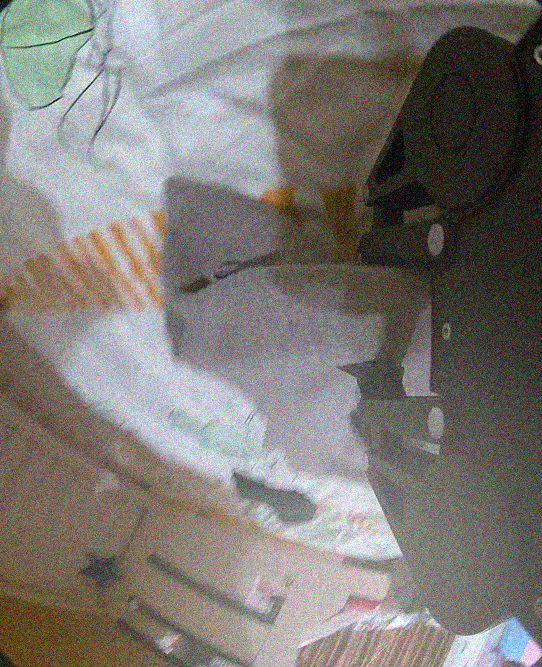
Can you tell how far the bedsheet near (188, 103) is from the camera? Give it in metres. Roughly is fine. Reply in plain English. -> Its depth is about 0.11 m.
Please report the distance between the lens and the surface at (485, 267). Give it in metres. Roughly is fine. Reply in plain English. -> I'd estimate 0.04 m.
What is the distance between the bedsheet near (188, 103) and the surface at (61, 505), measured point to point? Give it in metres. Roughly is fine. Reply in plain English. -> Straight line: 1.44 m.
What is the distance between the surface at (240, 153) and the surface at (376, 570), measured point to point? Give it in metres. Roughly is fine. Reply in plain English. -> Just about 1.39 m.
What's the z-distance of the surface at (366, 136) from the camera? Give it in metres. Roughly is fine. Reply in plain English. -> Roughly 0.10 m from the viewpoint.
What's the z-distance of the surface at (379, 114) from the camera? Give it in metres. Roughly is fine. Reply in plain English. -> The camera is 0.09 m from the surface at (379, 114).
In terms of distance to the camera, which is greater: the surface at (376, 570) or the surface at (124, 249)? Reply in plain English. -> The surface at (376, 570) is more distant.
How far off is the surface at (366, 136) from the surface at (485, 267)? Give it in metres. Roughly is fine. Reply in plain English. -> Estimated: 0.09 m.
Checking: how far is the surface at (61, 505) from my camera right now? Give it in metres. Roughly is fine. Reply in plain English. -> About 0.90 m from the camera.
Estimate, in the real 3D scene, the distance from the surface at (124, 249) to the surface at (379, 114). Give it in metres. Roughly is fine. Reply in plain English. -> Approximately 0.21 m.
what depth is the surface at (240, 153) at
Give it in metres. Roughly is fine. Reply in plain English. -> About 0.13 m.
